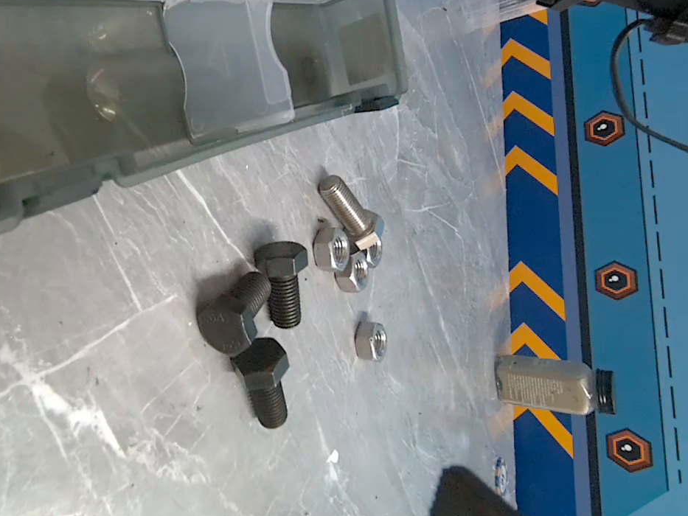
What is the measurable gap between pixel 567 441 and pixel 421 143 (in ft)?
1.592

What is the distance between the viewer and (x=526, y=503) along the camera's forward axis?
2.621ft

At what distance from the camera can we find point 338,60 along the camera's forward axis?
32.6 cm

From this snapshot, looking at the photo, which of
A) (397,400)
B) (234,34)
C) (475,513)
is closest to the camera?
(475,513)

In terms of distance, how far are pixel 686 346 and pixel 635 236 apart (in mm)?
132

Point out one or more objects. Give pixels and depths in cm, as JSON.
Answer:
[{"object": "longer shiny silver bolt", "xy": [347, 206], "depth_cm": 32.8}]

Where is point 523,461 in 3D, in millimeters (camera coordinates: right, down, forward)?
(225, 255, 802)

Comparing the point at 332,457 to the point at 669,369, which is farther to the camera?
the point at 669,369

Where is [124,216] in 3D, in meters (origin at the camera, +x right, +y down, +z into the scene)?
(-0.087, -0.015, 0.183)

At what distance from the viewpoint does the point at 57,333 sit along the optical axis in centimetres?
15.7

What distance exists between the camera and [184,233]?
0.215 metres

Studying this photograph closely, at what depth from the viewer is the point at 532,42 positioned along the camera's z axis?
0.851 meters

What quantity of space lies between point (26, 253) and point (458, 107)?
1.726 ft

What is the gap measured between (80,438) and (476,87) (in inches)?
24.38

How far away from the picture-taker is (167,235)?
0.204m

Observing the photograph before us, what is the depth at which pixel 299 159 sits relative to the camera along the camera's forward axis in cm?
30.2

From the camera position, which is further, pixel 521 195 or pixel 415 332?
pixel 521 195

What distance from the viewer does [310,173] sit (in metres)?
0.315
